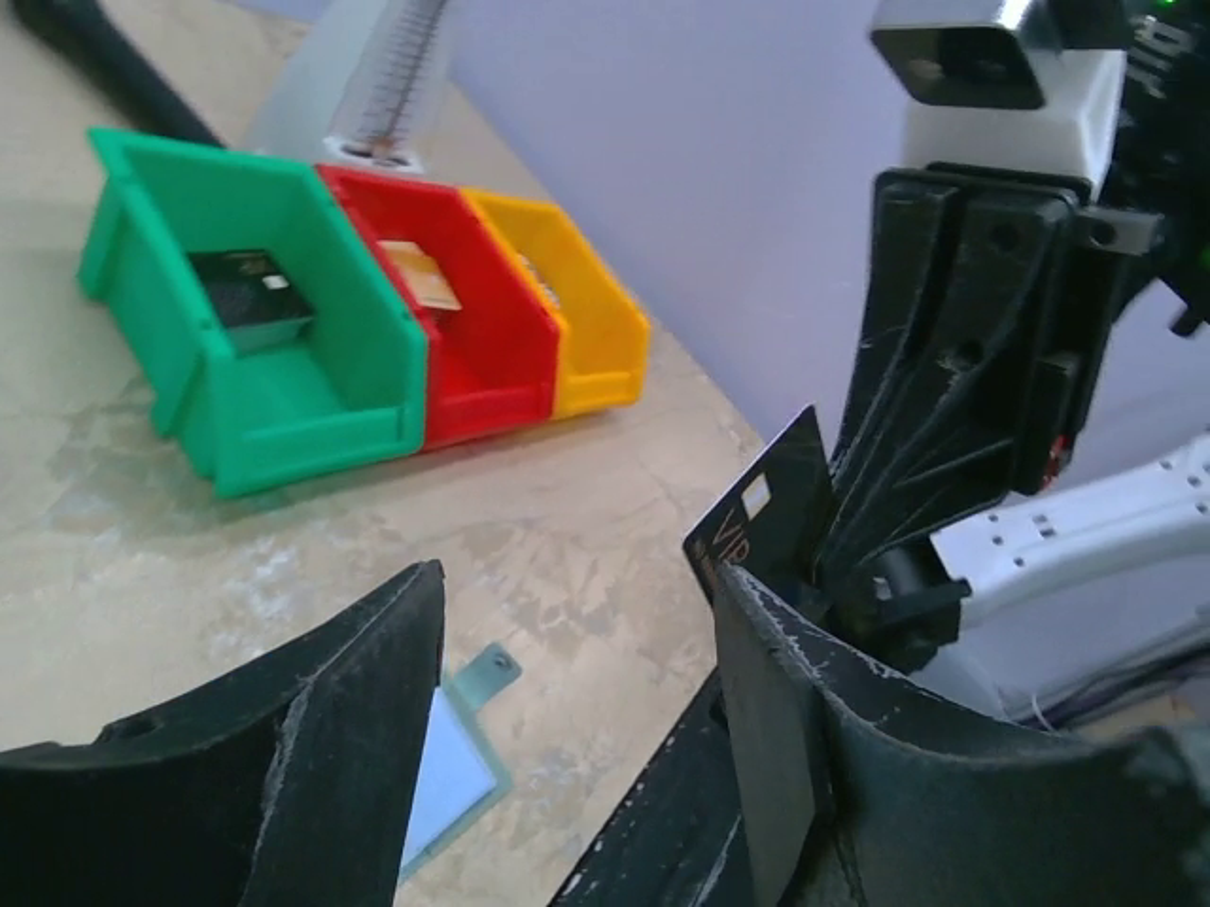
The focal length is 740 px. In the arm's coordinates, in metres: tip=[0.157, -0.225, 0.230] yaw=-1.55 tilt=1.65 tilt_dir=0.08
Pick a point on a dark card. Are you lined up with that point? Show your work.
Dark card: at (776, 511)
Where the gripper would land if lowered vertically: (228, 885)
Offset right in the picture: about 0.061 m
Offset up in the picture: about 0.049 m
Picture right, in the arm's axes = (cos(yaw), sin(yaw)) = (cos(-1.55), sin(-1.55)) = (0.021, -1.000)
Picture up, in the arm's axes = (-sin(yaw), cos(yaw)) = (1.000, 0.021)
Move = offset right * picture right + offset up * picture up = 0.061 * (0.021, -1.000) + 0.049 * (1.000, 0.021) = (0.050, -0.060) m
New position = tip + move = (0.157, -0.225) + (0.050, -0.060) = (0.207, -0.285) m
Length of the move = sqrt(0.050^2 + (-0.060)^2) = 0.078 m
Lined up (within 0.02 m)? 0.078 >= 0.02, so no
